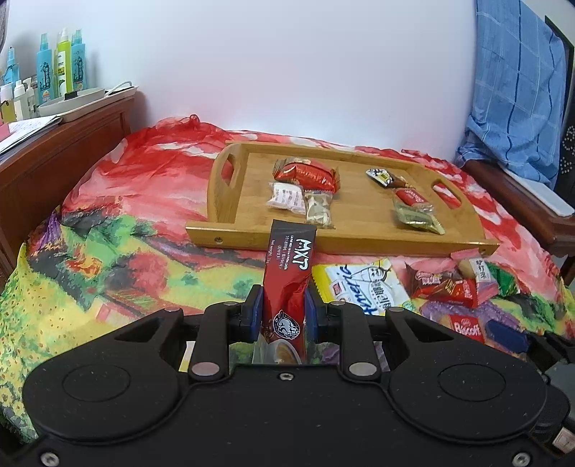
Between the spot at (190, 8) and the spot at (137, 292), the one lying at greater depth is the spot at (190, 8).
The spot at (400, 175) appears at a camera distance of 45.5 centimetres.
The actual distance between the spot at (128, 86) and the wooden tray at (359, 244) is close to 71.1 centimetres.
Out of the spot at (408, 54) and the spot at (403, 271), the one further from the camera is the spot at (408, 54).
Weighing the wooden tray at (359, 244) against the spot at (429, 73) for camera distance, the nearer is the wooden tray at (359, 244).
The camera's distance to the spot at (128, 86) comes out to 56.5 centimetres.
